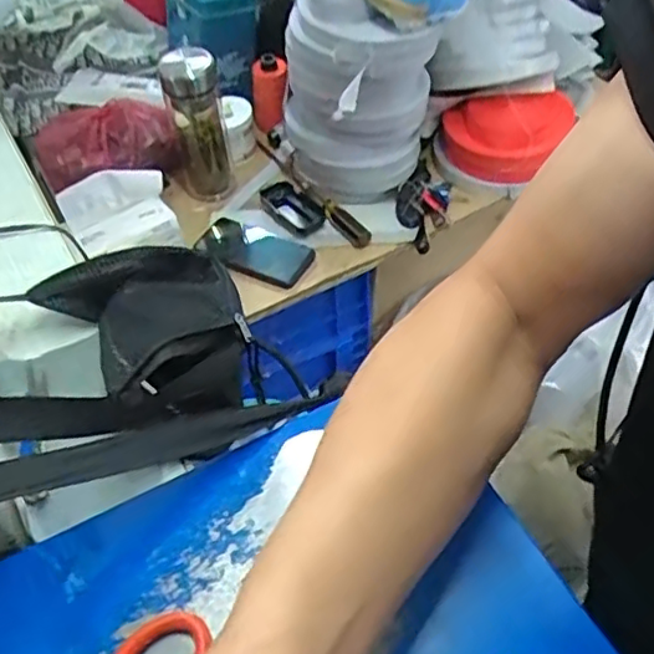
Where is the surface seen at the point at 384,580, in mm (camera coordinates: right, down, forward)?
(24, 105, 290)

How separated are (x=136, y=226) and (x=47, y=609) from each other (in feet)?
2.087

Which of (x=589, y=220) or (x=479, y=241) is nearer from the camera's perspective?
(x=589, y=220)

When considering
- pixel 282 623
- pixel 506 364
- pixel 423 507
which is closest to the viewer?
pixel 282 623

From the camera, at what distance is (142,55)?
124.9cm

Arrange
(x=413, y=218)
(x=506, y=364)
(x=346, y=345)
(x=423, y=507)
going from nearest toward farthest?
(x=423, y=507) → (x=506, y=364) → (x=413, y=218) → (x=346, y=345)

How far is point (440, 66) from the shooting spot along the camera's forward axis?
1036mm

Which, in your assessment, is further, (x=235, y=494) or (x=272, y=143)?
(x=272, y=143)

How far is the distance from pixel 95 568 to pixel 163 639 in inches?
2.70

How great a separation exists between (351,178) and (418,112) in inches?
5.26

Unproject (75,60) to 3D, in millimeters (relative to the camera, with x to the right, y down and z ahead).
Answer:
(-462, -489, 1282)

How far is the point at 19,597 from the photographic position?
1.289ft

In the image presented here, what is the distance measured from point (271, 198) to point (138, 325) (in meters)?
0.537

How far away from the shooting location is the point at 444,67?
3.441 feet

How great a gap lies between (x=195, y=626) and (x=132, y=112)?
887 mm

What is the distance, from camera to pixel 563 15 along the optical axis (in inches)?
44.59

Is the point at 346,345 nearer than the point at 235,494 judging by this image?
No

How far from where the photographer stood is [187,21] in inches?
45.44

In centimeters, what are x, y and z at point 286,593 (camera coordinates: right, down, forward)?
(-1.5, 10.0, 26.1)

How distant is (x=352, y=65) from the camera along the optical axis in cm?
86.1

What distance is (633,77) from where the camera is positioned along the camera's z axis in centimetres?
29.5

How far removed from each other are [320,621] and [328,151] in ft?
2.761

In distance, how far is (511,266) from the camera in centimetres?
34.3
